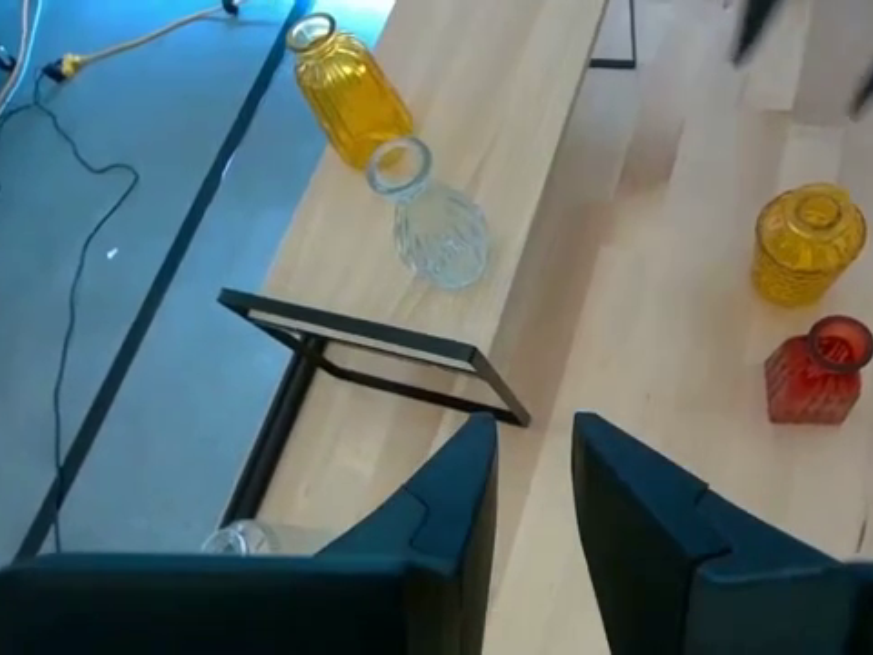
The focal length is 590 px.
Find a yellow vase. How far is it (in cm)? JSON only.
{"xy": [351, 97], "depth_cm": 41.7}
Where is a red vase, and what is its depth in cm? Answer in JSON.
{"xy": [817, 362], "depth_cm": 37.0}
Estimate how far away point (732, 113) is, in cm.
56.9
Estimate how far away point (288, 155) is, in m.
1.922
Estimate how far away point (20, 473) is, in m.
1.710
